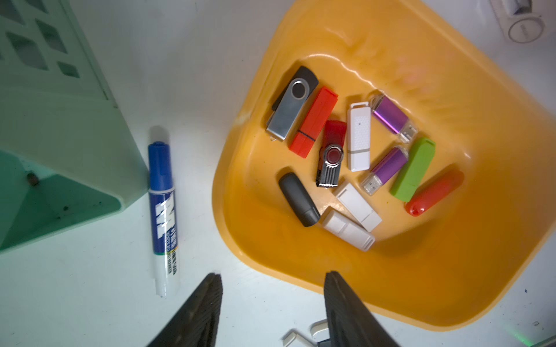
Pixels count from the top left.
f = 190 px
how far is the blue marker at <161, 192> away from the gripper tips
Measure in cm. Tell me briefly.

From the end effector fingertips to the blue marker at <161, 192> it is 10.9 cm.

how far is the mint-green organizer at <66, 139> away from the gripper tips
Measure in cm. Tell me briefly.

From the end effector fingertips to the mint-green organizer at <66, 139> it is 12.6 cm.

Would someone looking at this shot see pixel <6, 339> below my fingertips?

Yes.

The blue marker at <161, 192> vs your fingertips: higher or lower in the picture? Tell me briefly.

The blue marker at <161, 192> is higher in the picture.

